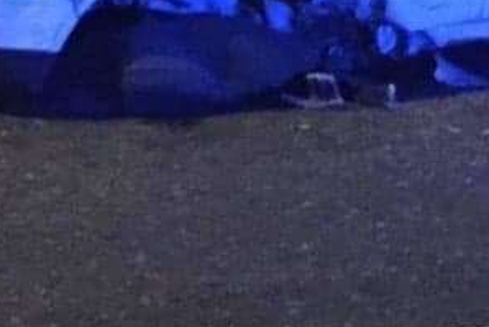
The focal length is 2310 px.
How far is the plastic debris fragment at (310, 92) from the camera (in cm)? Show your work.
Edges: (283, 100), (344, 96)
Actual size ~ 20.0 cm
Size in the image = sqrt((344 - 283)**2 + (100 - 96)**2) = 61 px
Distance = focal length * actual size / size in the image = 2310 * 20.0 / 61 = 757.4 cm
